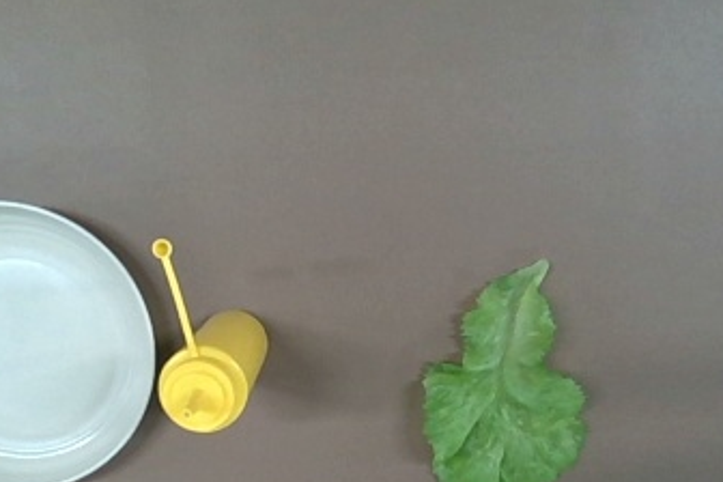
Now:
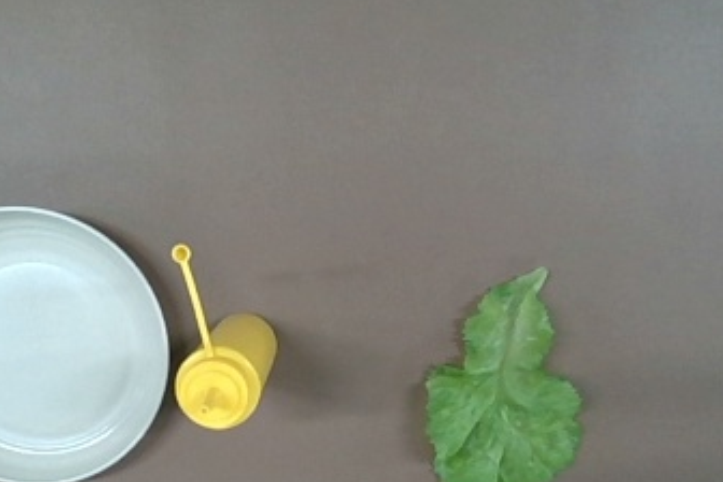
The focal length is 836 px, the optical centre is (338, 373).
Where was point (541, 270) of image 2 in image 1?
[542, 262]
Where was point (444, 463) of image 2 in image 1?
[443, 464]
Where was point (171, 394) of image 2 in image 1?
[156, 396]
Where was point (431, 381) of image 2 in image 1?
[428, 379]
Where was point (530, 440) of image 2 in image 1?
[532, 439]
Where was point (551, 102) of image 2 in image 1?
[552, 86]
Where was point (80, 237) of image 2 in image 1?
[62, 232]
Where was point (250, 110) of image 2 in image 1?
[237, 98]
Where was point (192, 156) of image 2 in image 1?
[177, 146]
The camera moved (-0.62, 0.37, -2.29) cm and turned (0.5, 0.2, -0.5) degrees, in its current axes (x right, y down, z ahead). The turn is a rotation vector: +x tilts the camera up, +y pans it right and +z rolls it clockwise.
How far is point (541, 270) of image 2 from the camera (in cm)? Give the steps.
In image 1: (542, 262)
Lens distortion: small
Corrected for the turn = (542, 262) rotated by (-0.5, -0.2, 0.5) degrees = (540, 271)
Parallax in x = 540 - 541 = -1 px, too small to triangulate
Depth by eye ≈ 59.1 cm
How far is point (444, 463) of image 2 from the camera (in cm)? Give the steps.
In image 1: (443, 464)
Lens distortion: small
Corrected for the turn = (443, 464) rotated by (-0.5, -0.2, 0.5) degrees = (439, 472)
Parallax in y = 472 - 463 = 9 px, too small to triangulate
Depth by eye ≈ 60.5 cm
